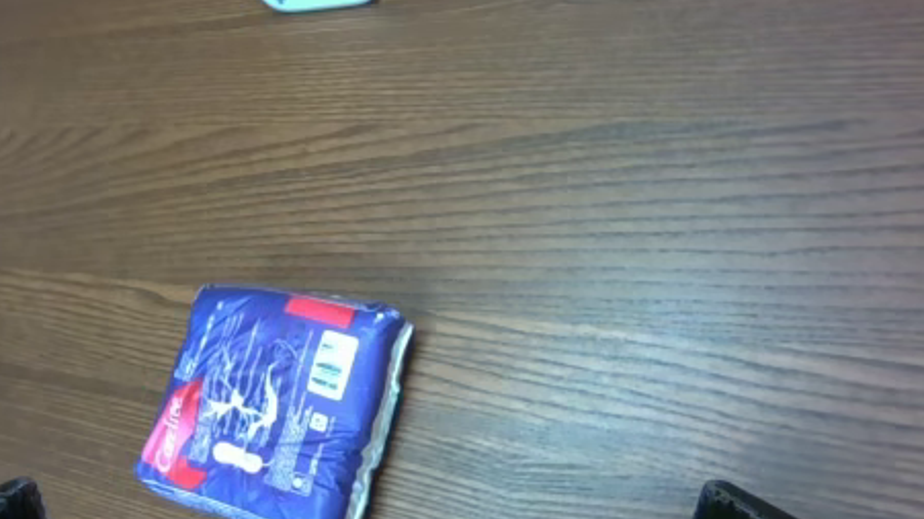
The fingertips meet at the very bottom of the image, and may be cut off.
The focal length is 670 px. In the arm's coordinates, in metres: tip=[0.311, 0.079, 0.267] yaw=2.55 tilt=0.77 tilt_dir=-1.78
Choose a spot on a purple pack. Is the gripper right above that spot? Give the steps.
Purple pack: at (263, 448)
Going straight down, the gripper lands at: (543, 475)
Gap right in the picture ≈ -0.132 m
Gap up in the picture ≈ 0.012 m
Picture right, in the arm's axes = (cos(yaw), sin(yaw)) = (cos(2.55), sin(2.55)) = (-0.830, 0.558)
Picture up, in the arm's axes = (-sin(yaw), cos(yaw)) = (-0.558, -0.830)
Move = gap right * picture right + gap up * picture up = -0.132 * (-0.830, 0.558) + 0.012 * (-0.558, -0.830) = (0.103, -0.084) m
Goal = tip + move = (0.311, 0.079) + (0.103, -0.084) = (0.414, -0.005) m
Length of the move = sqrt(0.103^2 + (-0.084)^2) = 0.133 m
Lined up (within 0.02 m)? 0.133 >= 0.02, so no
